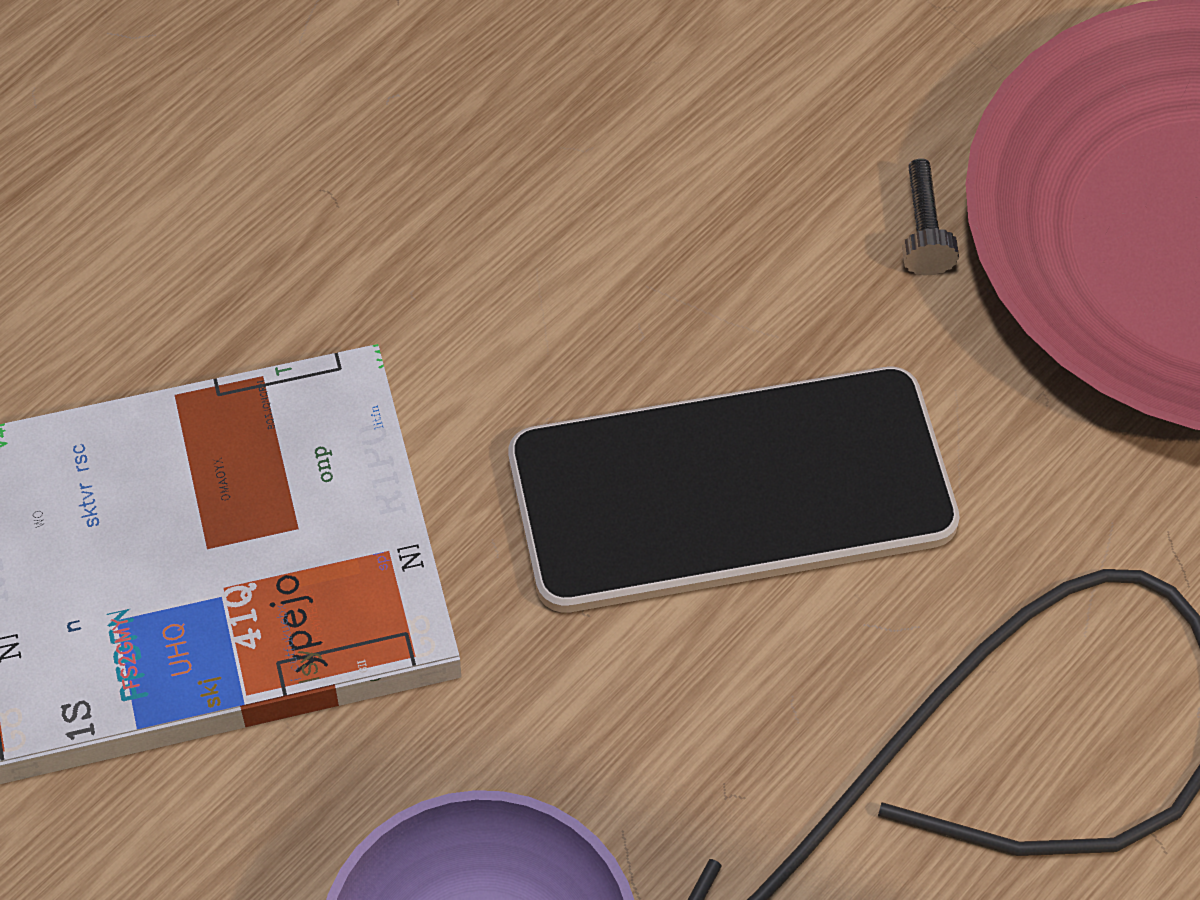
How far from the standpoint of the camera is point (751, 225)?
923 mm

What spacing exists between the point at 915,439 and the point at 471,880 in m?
0.211

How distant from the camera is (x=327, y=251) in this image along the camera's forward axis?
91.6 cm

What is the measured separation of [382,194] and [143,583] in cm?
17.8

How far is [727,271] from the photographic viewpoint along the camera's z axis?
0.913 m

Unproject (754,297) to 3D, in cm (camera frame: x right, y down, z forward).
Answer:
(5.4, -5.3, 90.8)

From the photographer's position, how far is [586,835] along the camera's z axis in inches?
30.46

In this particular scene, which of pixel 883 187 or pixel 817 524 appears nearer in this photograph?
pixel 817 524

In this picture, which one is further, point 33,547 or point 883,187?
point 883,187

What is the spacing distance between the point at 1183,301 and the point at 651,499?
0.202m

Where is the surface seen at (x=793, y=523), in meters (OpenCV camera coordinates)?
(0.063, 0.024, 0.853)

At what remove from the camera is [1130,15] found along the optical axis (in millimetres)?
942

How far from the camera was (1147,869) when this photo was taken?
0.802m

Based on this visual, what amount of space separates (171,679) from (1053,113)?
371 mm

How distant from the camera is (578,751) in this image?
82.0cm

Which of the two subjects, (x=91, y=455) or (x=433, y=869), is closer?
(x=433, y=869)

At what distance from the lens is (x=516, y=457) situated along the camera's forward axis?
0.864 metres
